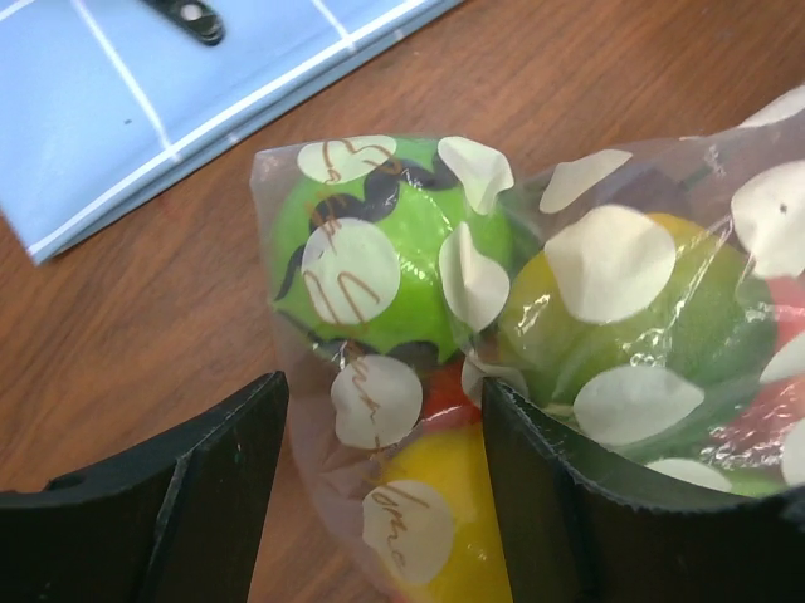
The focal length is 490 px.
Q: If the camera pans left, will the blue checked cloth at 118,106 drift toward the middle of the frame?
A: yes
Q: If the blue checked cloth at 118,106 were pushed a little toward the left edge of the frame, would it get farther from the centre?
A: yes
